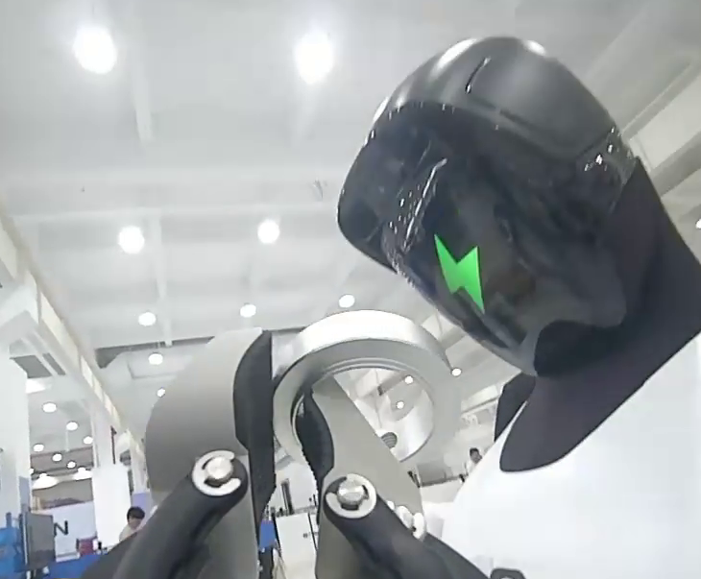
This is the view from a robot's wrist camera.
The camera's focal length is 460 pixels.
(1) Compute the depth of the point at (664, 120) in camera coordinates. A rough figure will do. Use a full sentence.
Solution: The photo places the point at (664, 120) at a depth of 6.5 m.
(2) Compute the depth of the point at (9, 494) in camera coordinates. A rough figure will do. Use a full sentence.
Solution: The photo places the point at (9, 494) at a depth of 5.2 m.
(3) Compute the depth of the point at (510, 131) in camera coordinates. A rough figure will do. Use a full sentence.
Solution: The photo places the point at (510, 131) at a depth of 0.3 m.
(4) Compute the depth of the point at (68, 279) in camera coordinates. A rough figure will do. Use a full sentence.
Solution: The photo places the point at (68, 279) at a depth of 6.3 m.
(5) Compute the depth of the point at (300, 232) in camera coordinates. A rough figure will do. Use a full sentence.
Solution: The photo places the point at (300, 232) at a depth of 6.7 m.
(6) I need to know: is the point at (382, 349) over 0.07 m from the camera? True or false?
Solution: True.
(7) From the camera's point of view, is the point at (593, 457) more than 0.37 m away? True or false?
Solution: False.
